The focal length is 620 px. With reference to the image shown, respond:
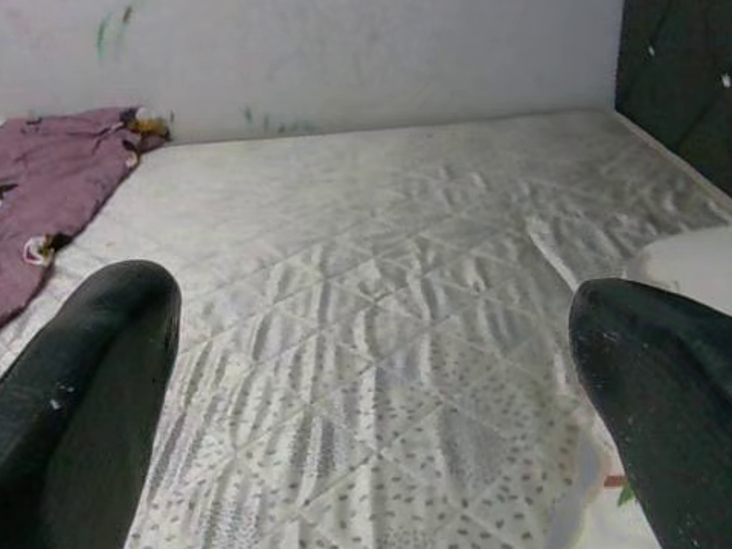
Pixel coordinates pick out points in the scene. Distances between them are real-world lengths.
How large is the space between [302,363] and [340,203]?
0.433 meters

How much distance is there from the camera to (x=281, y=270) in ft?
2.953

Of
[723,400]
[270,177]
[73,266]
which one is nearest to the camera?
[723,400]

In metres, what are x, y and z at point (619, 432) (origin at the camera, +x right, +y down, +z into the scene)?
(0.036, 0.023, 0.091)

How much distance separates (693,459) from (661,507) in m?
0.011

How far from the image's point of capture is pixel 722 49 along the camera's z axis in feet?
3.165

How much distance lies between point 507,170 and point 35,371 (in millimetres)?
1139

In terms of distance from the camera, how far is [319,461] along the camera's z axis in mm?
593

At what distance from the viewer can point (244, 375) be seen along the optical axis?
70.9 centimetres

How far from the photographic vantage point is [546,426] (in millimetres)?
615

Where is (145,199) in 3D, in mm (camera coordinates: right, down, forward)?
(-428, -146, 1176)

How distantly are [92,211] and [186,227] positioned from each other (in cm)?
22.2

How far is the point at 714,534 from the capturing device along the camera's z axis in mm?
70

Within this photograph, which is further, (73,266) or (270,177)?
(270,177)

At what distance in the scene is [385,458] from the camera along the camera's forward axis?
23.30 inches

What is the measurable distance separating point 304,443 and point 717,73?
2.834ft

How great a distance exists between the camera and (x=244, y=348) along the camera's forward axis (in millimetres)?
750

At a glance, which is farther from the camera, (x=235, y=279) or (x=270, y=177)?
(x=270, y=177)

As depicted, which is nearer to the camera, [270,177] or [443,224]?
[443,224]

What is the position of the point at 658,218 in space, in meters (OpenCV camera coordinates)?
(0.437, -0.084, 0.944)

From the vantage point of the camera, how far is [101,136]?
1.370 meters

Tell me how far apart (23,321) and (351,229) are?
0.498m

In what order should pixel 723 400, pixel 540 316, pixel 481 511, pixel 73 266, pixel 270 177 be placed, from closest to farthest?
pixel 723 400 → pixel 481 511 → pixel 540 316 → pixel 73 266 → pixel 270 177
